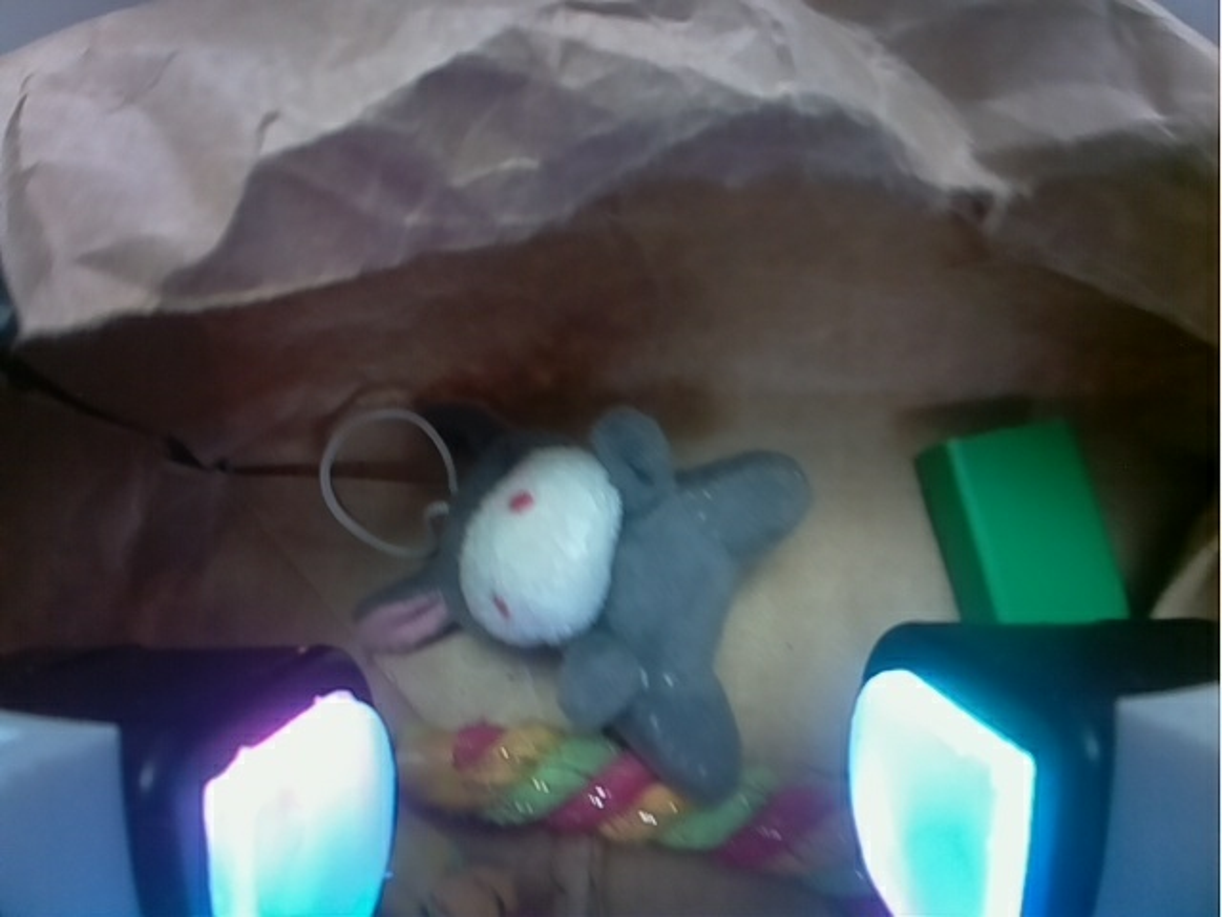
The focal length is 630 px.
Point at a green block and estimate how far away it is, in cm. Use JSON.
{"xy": [1020, 522], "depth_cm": 12.2}
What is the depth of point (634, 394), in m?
0.139
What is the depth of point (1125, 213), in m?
0.084
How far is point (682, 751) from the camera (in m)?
0.104
